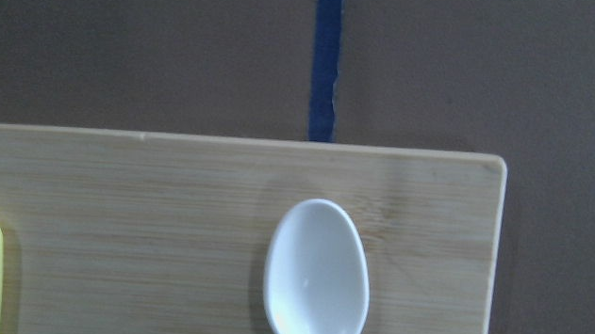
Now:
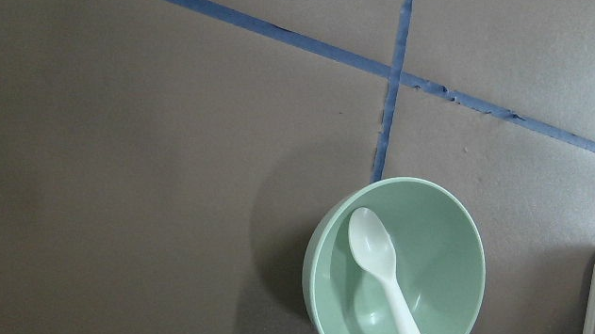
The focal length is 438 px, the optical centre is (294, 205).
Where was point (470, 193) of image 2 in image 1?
out of view
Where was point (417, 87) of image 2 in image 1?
out of view
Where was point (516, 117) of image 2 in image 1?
out of view
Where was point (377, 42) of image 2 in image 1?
out of view
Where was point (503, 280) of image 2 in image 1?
out of view
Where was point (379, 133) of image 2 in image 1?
out of view
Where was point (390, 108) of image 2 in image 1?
out of view
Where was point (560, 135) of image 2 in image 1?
out of view
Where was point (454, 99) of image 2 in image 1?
out of view
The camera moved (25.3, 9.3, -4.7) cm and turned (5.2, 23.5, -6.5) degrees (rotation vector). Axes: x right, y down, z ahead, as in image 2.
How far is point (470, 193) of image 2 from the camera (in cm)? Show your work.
Match in image 1: out of view, so can't triangulate
Estimated depth ~ 37.1 cm
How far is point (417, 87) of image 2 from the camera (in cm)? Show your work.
Match in image 1: out of view, so can't triangulate
Estimated depth ~ 34.9 cm
